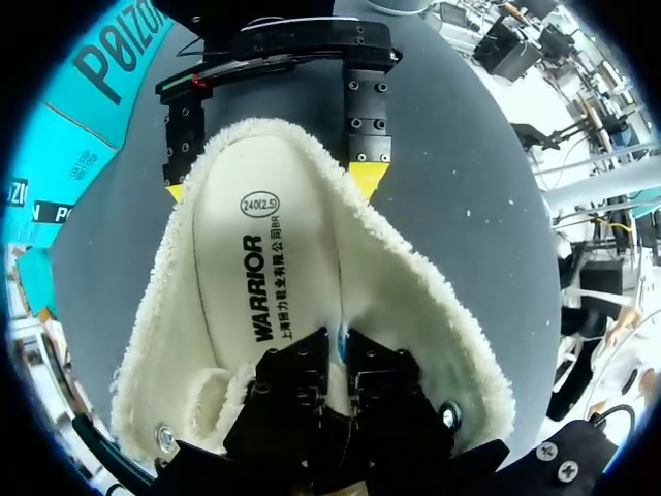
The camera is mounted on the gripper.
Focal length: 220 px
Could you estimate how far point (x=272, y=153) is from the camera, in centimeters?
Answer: Around 8.6cm.
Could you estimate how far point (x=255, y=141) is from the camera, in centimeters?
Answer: Around 8.3cm.
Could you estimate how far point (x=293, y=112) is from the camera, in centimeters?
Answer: Around 12.5cm.
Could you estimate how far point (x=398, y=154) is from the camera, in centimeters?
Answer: Around 12.6cm.
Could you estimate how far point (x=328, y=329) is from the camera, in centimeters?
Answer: Around 10.4cm.
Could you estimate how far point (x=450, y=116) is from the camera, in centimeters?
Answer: Around 13.1cm.
